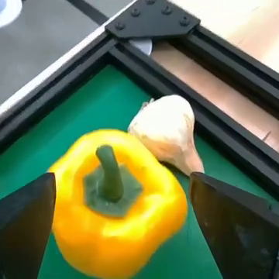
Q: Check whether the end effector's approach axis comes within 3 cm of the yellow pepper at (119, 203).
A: Yes
